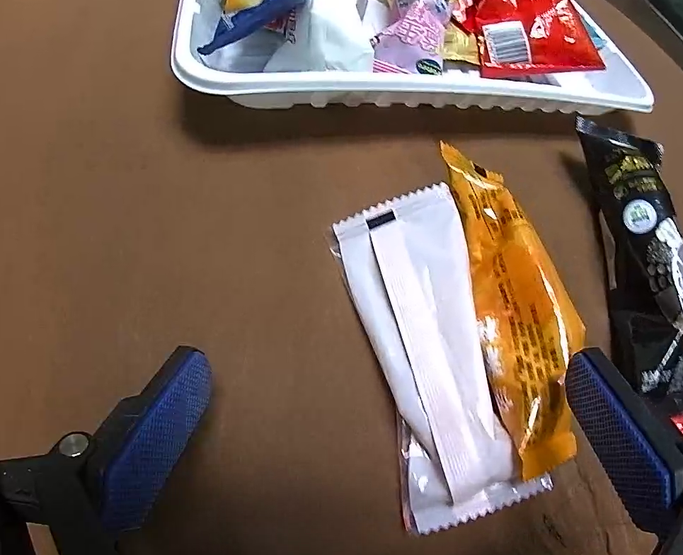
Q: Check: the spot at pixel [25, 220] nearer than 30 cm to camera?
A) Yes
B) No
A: A) Yes
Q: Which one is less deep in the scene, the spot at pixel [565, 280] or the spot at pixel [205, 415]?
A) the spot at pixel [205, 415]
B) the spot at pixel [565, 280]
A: A) the spot at pixel [205, 415]
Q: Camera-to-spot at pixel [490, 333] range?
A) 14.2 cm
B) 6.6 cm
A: A) 14.2 cm
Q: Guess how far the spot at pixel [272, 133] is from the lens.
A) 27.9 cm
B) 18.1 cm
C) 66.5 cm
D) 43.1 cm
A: B) 18.1 cm
